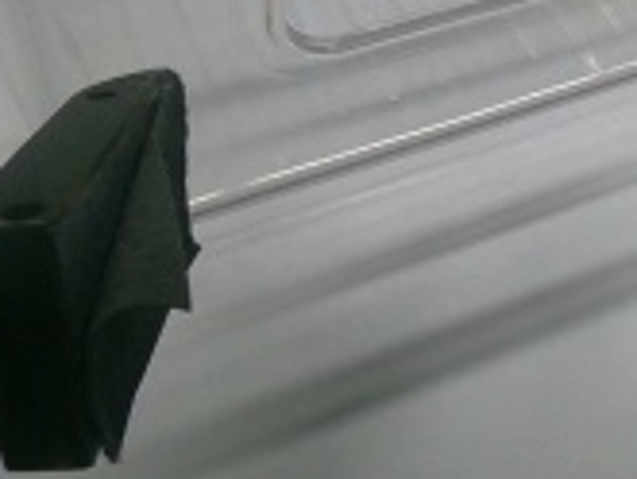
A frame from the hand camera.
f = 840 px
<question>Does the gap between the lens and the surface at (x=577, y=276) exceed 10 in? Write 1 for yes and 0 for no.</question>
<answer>0</answer>
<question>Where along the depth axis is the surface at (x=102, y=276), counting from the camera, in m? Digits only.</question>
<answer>0.084</answer>
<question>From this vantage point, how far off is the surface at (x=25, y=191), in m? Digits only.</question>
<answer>0.078</answer>
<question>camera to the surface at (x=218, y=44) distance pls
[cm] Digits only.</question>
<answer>16.6</answer>
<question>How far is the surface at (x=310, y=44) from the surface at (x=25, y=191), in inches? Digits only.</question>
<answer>3.9</answer>
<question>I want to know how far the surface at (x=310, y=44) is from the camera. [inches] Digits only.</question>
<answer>6.6</answer>
